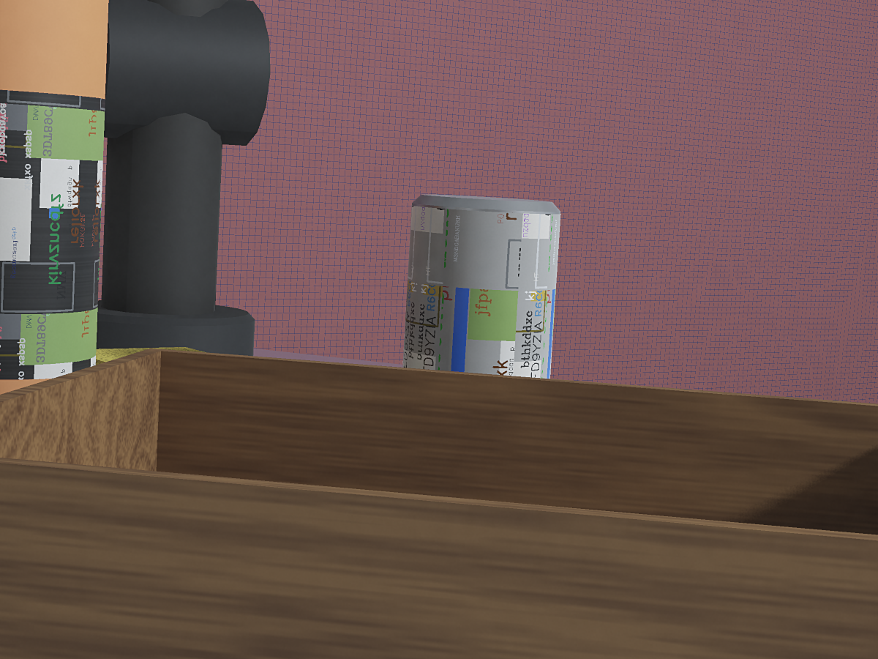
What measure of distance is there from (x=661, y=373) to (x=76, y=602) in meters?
3.696

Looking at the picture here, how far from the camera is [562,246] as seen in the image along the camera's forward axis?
150.91 inches

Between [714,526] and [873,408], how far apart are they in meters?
0.243

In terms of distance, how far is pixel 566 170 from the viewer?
3815 millimetres

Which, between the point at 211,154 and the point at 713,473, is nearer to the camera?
the point at 713,473

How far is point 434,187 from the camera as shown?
3.626 m

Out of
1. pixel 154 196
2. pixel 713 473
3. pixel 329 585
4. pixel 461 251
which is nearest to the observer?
pixel 329 585

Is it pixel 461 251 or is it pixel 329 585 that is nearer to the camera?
pixel 329 585

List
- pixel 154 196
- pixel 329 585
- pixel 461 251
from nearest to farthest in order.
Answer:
pixel 329 585
pixel 461 251
pixel 154 196

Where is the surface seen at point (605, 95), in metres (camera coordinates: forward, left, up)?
(3.850, -0.389, 0.546)

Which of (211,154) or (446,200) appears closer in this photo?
(446,200)

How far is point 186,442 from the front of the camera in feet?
2.098

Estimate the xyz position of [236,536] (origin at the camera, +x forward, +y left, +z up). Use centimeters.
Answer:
(39.2, 4.8, -4.9)

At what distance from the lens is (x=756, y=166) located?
4.131m

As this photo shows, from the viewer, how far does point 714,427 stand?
1.991 feet

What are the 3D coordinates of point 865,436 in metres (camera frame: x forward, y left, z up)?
(0.599, -0.155, -0.039)

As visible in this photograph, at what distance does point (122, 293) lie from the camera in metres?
1.008

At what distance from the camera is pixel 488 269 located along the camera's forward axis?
2.295 ft

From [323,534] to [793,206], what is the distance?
3.955m

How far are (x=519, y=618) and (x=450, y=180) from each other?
10.786 feet

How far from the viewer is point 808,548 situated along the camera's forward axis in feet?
1.217

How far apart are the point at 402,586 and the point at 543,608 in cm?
3.3

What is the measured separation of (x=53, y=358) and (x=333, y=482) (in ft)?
0.433
